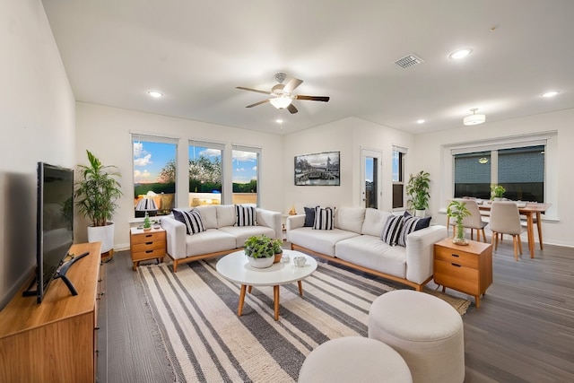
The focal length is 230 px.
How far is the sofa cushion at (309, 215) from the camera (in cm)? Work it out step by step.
Edges: (309, 207), (309, 227)
Actual size ≈ 36.2 cm
Size in the image = 227 - 207 = 20 px
Depth = focal length · actual size / size in the image = 230 · 36.2 / 20 = 416.3 cm
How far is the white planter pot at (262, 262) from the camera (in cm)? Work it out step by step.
Edges: (248, 262), (273, 262)
Actual size ≈ 25.8 cm
Size in the image = 273 - 248 = 25 px
Depth = focal length · actual size / size in the image = 230 · 25.8 / 25 = 237.4 cm
